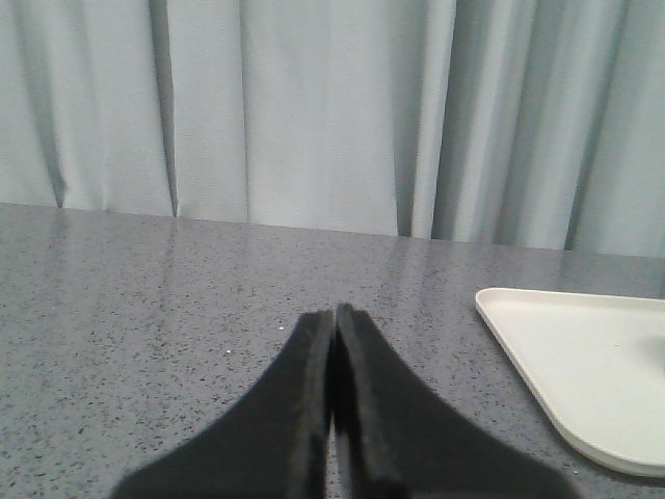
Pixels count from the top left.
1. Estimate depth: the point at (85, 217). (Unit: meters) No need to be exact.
It's about 0.59 m away.
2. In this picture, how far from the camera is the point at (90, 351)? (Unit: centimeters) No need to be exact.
Estimated at 32 cm.
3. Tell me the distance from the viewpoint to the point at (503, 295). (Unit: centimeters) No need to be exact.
45 cm or so.
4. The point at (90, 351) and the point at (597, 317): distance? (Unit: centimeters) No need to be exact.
approx 39 cm
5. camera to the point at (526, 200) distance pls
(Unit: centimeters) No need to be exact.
It's about 66 cm away.
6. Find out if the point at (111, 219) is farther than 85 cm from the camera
no
